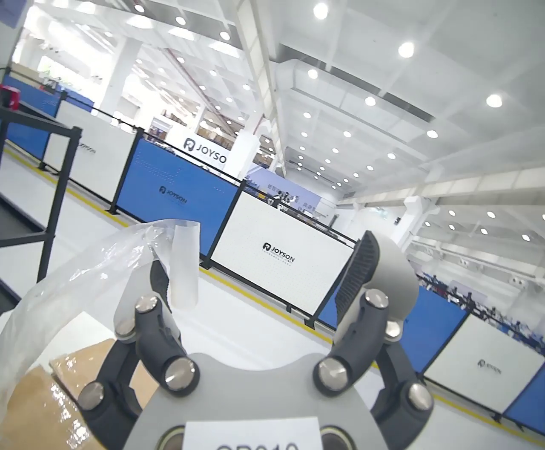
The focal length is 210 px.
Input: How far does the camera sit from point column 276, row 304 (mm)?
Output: 2450 mm
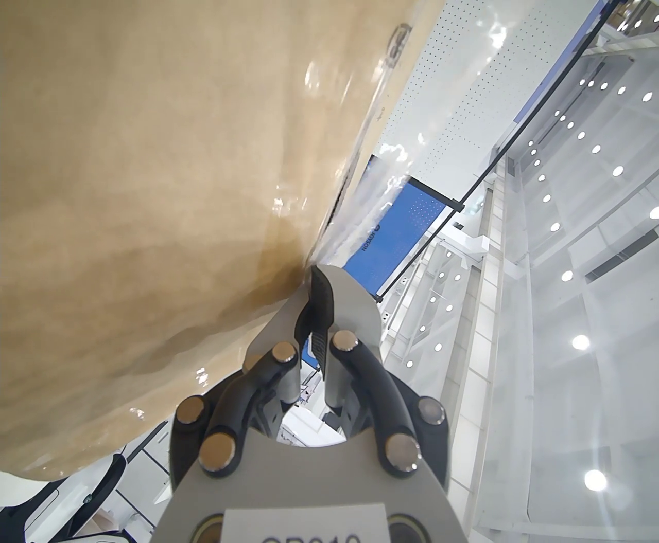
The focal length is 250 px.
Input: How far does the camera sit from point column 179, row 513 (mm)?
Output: 52 mm
